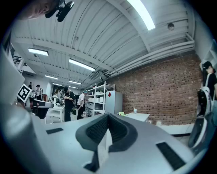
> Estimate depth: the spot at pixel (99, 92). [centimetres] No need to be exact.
269 cm
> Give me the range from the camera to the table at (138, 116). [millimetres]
1111 mm
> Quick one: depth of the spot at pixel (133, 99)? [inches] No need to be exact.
74 in
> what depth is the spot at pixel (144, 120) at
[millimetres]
814 mm
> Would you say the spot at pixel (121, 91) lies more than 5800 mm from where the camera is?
no
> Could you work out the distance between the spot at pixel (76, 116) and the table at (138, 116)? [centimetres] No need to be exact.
330 cm
